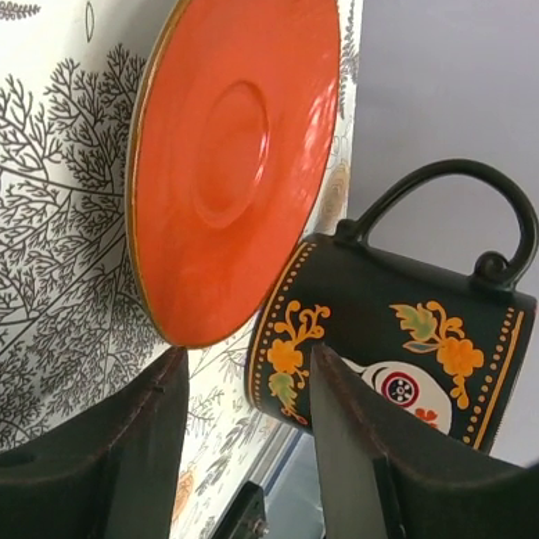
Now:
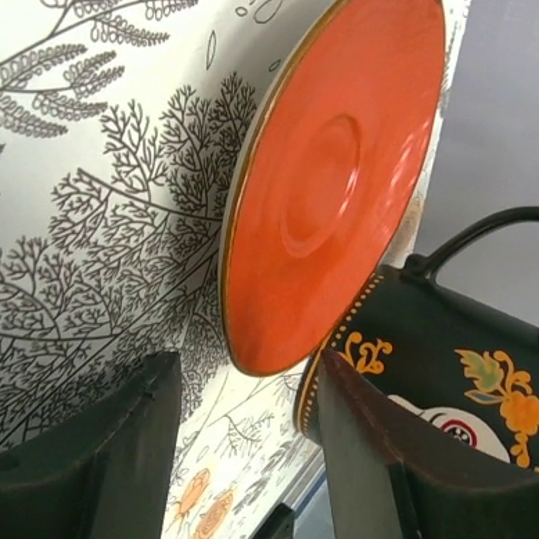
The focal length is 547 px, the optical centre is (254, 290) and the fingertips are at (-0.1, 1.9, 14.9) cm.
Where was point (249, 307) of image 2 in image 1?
[170, 282]
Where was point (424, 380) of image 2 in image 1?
[364, 338]
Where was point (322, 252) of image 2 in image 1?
[243, 222]
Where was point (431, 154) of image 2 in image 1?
[348, 120]
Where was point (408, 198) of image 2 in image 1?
[324, 162]
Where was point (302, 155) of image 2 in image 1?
[203, 123]
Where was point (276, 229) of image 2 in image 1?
[188, 201]
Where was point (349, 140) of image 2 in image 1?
[254, 107]
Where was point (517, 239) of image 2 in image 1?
[439, 192]
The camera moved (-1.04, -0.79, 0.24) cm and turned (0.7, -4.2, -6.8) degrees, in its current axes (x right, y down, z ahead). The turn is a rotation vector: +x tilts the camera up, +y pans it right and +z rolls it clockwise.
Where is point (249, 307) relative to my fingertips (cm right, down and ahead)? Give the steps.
Match in image 1: (170, 282)
Lens distortion: small
Without the rotation = (170, 282) rotated by (-0.7, 4.2, 6.8) degrees = (212, 281)
Shift in x = 212 − 249 = -37 px
Pixels from centre = 212 − 254 = -42 px
Depth = (focal length × move right − pixels from centre × move ahead) / shift = (547 × (-1.04) − (-42) × 0.24) / (-37) = (-568.88 − (-10.08)) / (-37) = -558.8 / (-37) = 15.1 cm
Right of the camera = (x − centre x) × depth / focal length = (249 − 254) × 15.1 / 547 = -0.1 cm
Down from the camera = (y − centre y) × depth / focal length = (307 − 290) × 15.1 / 547 = 0.5 cm
From the fingertips = (right, down, depth) − fingertips = (-0.1, 0.5, 15.1) − (-0.1, 1.9, 14.9) = (0.0, -1.4, 0.2) cm
Between the fingers? maybe
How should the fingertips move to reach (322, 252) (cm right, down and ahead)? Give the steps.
Match in image 1: (243, 222)
Lens distortion: small
Without the rotation = (243, 222) rotated by (-0.7, 4.2, 6.8) degrees = (291, 230)
Shift in x = 291 − 322 = -31 px
Pixels from centre = 291 − 254 = 37 px
Depth = (focal length × move right − pixels from centre × move ahead) / shift = (547 × (-1.04) − 37 × 0.24) / (-31) = (-568.88 − 8.88) / (-31) = -577.76 / (-31) = 18.6 cm
Right of the camera = (x − centre x) × depth / focal length = (322 − 254) × 18.6 / 547 = 2.3 cm
Down from the camera = (y − centre y) × depth / focal length = (252 − 290) × 18.6 / 547 = -1.3 cm
From the fingertips = (right, down, depth) − fingertips = (2.3, -1.3, 18.6) − (-0.1, 1.9, 14.9) = (2.4, -3.2, 3.7) cm
Between the fingers? no
